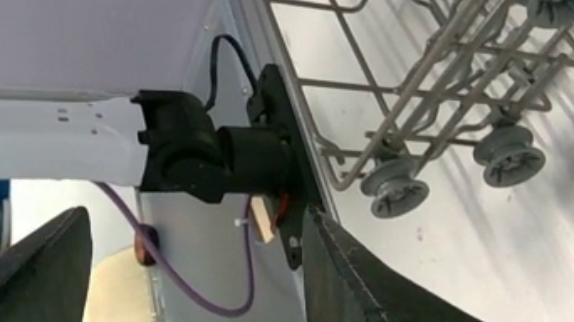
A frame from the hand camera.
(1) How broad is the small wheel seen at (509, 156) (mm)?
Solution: 23 mm
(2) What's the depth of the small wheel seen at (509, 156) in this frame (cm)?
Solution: 31.0 cm
